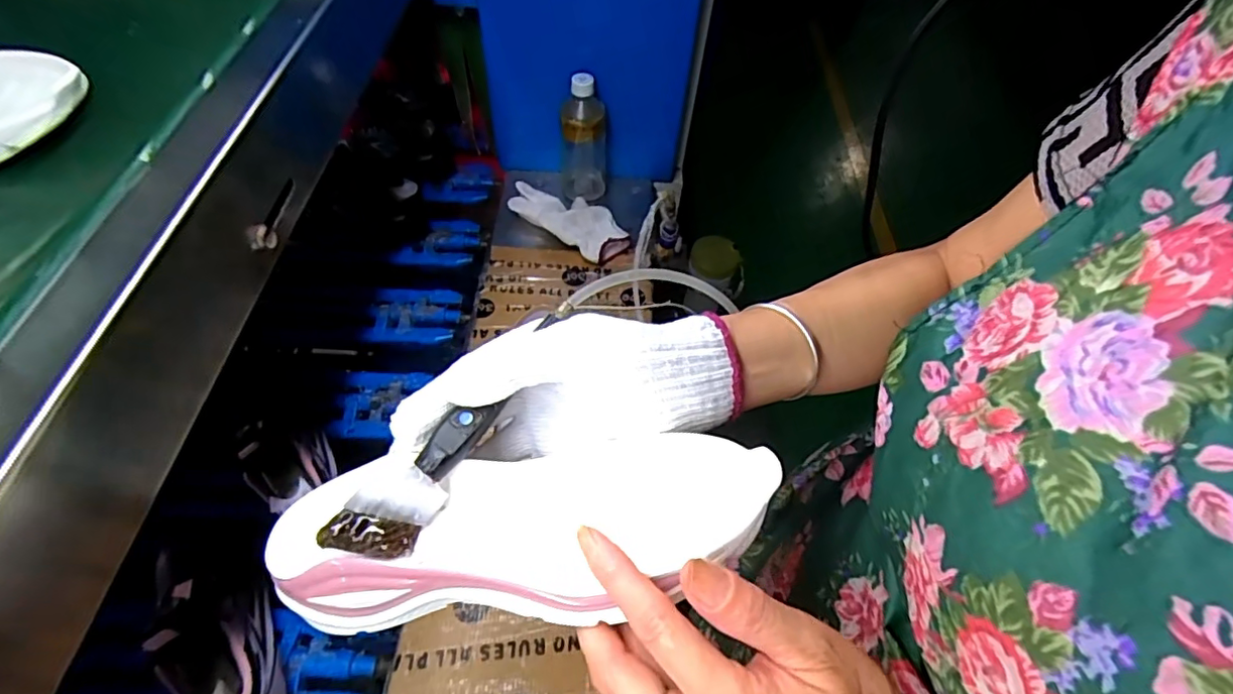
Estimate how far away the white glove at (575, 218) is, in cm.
81.4
